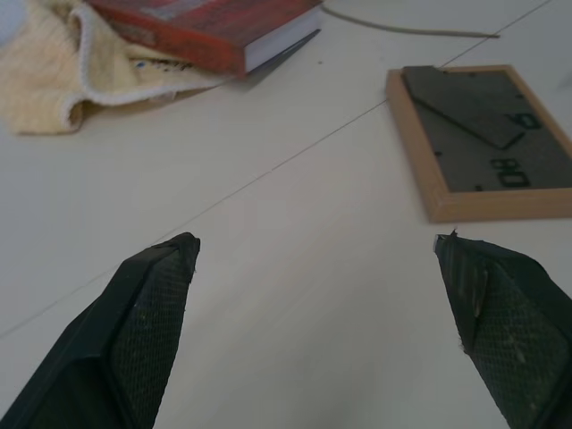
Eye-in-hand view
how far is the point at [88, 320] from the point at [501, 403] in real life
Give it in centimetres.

My estimate is 8.2 cm.

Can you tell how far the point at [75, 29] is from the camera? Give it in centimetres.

Approximately 33.3 cm.

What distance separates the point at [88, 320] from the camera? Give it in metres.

0.061 m from the camera.

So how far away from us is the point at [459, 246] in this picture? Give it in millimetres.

About 89 mm.

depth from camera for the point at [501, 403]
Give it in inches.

The point at [501, 403] sits about 2.8 in away.

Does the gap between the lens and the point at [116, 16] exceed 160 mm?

yes

